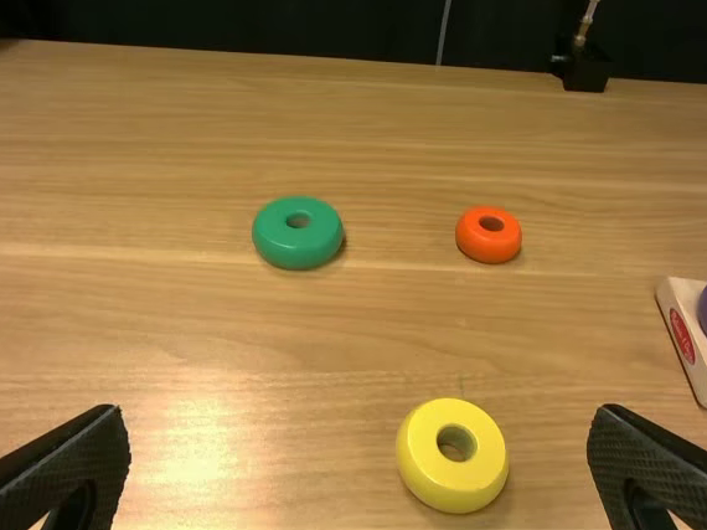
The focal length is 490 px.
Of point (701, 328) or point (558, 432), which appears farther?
point (701, 328)

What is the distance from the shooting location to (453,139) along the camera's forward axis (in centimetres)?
44.3

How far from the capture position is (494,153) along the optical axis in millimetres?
430

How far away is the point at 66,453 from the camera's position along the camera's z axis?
0.07 metres

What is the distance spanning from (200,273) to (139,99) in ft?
0.85

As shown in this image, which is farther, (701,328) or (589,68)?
(589,68)

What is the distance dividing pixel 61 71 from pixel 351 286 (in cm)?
42.0

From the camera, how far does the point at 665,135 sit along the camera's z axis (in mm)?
480

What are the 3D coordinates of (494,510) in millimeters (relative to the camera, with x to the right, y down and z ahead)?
(60, 105, 205)

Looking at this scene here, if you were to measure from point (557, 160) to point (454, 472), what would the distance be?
1.061 feet

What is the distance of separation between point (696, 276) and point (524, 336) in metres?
0.15

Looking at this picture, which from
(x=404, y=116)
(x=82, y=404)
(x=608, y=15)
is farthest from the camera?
(x=608, y=15)

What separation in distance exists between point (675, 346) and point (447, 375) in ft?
0.46

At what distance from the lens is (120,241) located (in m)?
0.31

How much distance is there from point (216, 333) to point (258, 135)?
220mm

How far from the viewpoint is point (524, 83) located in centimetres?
55.3

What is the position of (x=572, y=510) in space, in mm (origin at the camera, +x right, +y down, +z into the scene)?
(94, 106, 207)

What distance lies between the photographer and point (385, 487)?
0.685 ft

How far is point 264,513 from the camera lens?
0.649ft

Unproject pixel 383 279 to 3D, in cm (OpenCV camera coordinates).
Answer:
(1.9, 0.9, 30.4)

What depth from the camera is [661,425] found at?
9.47 inches

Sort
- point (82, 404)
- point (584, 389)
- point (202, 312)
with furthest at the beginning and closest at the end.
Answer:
point (202, 312), point (584, 389), point (82, 404)

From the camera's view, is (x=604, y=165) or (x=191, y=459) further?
(x=604, y=165)
